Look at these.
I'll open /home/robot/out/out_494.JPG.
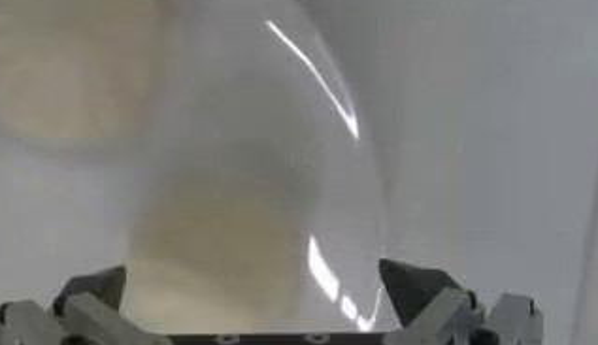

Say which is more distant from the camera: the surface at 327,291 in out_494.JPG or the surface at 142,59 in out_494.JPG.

the surface at 327,291 in out_494.JPG

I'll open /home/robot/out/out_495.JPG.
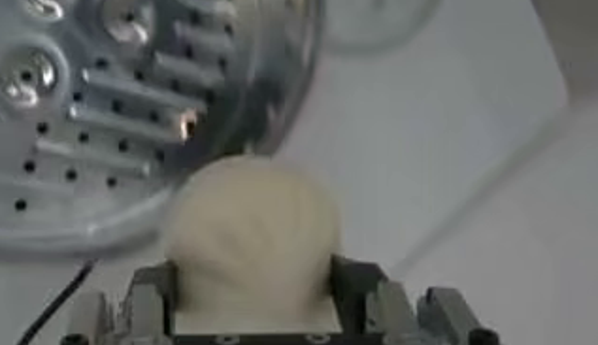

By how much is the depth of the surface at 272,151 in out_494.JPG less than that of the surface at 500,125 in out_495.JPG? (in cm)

46.0 cm

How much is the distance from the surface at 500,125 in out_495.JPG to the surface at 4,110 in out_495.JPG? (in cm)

57.8 cm

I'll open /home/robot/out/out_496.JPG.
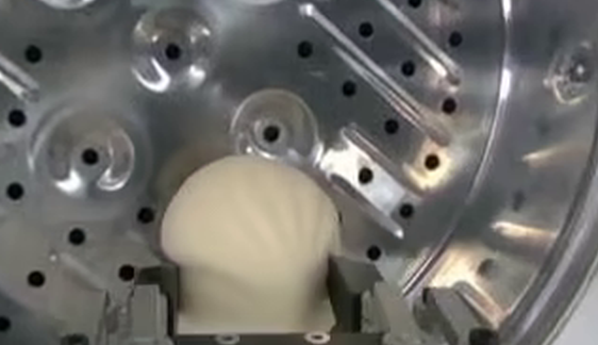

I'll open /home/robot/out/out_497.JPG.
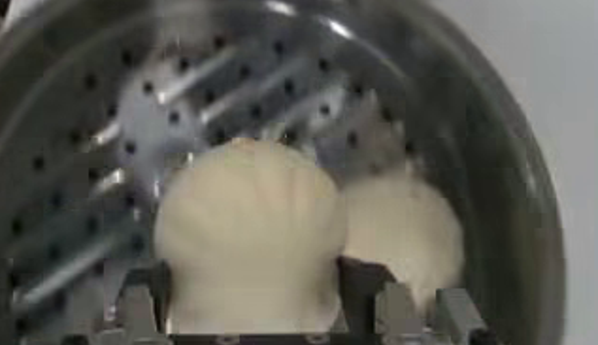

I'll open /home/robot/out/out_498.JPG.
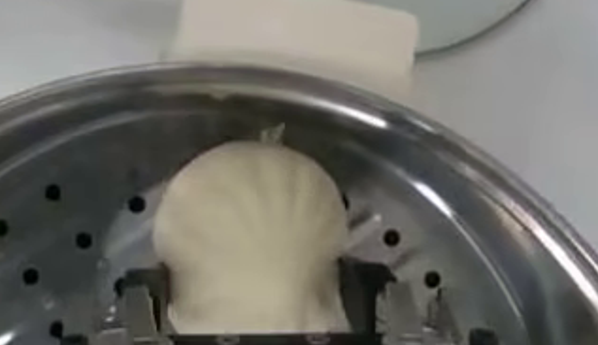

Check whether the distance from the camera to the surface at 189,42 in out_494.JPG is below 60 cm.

yes

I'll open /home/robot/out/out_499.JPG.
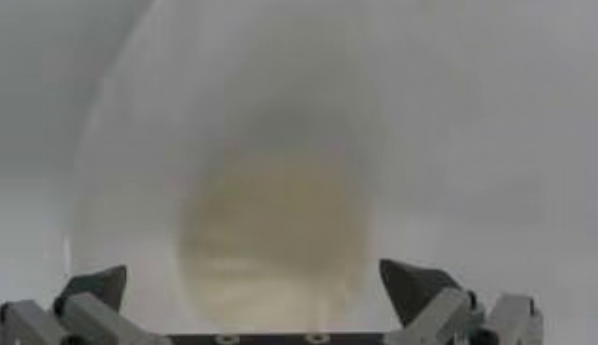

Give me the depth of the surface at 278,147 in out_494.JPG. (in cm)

29.2 cm

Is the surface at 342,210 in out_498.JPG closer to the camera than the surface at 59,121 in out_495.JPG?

yes

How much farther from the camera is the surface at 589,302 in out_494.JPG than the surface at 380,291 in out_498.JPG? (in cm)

18.6 cm

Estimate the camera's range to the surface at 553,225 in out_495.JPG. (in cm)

63.0 cm

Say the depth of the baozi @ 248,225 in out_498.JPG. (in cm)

22.8 cm

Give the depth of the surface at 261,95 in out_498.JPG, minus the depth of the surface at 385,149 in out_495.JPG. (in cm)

-46.5 cm

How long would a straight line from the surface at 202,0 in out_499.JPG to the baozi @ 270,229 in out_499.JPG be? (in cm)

10.0 cm

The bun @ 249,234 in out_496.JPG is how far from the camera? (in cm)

22.8 cm

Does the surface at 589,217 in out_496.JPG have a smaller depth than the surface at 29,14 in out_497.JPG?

yes

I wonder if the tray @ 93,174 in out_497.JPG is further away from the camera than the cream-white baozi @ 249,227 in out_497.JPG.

yes

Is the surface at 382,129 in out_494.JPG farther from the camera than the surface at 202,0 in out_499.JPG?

yes

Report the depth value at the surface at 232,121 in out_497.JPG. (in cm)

34.9 cm

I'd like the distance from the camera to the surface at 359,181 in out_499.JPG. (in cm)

27.8 cm

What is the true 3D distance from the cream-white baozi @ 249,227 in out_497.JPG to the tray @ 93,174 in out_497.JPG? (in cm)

14.8 cm

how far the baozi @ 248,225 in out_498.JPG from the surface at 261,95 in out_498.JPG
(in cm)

5.4 cm

